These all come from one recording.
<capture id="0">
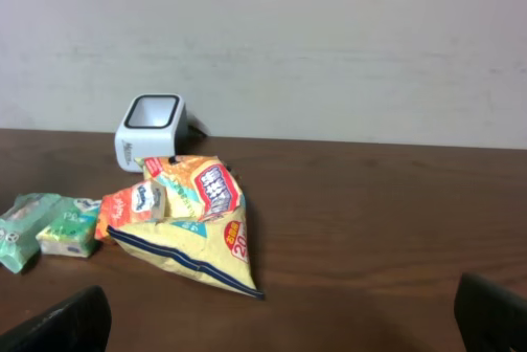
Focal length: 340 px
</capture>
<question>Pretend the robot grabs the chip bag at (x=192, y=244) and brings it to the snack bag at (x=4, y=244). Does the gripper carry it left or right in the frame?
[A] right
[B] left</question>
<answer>B</answer>
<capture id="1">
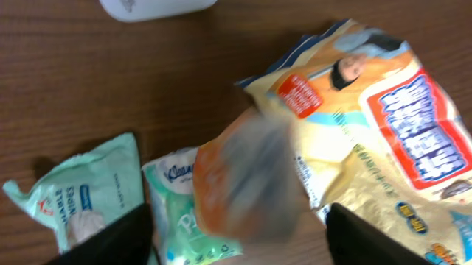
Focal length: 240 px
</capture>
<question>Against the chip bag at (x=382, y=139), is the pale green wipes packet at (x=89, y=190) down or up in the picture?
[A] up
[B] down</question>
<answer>B</answer>
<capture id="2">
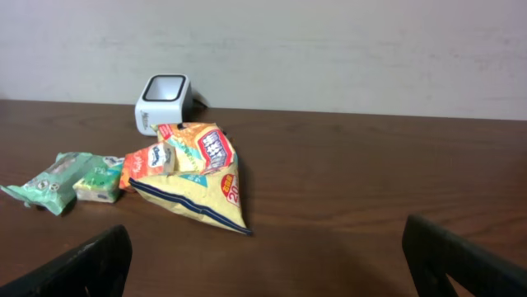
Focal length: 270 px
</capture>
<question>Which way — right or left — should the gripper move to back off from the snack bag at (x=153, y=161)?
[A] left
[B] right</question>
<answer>B</answer>
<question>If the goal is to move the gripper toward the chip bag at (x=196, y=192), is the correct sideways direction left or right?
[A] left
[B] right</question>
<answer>A</answer>
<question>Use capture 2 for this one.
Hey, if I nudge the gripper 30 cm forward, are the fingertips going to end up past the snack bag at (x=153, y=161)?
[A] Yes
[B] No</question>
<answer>A</answer>
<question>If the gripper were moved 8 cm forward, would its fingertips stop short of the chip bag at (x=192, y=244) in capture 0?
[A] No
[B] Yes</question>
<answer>B</answer>
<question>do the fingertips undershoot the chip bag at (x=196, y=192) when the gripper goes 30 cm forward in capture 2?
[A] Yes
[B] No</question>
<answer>B</answer>
